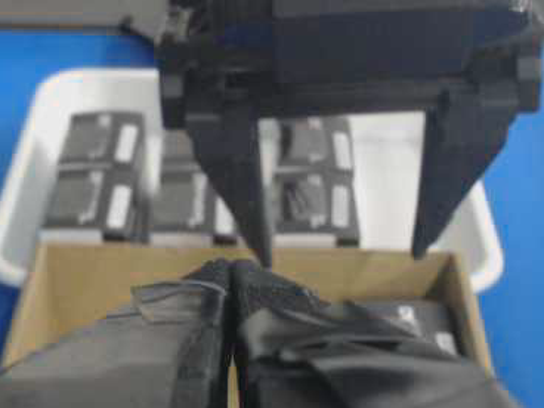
whether the carton at (124, 275) is farther from the viewer than the point at (534, 206)
Yes or no? no
what is distance of the point at (407, 43) to the camera Close to 26.4 cm.
Does the point at (416, 361) or the point at (388, 51) sit farther from the camera? That would be the point at (388, 51).
Say how far the point at (516, 99) is from the carton at (124, 275). Just about 22.2 cm.
Work out how far the point at (388, 51) is from the point at (194, 228). approx 22.6 cm
From the camera, how far is the point at (407, 391)? 6.6 cm or so.
At what distance from the camera does the point at (516, 99) appear? Close to 29.8 cm.
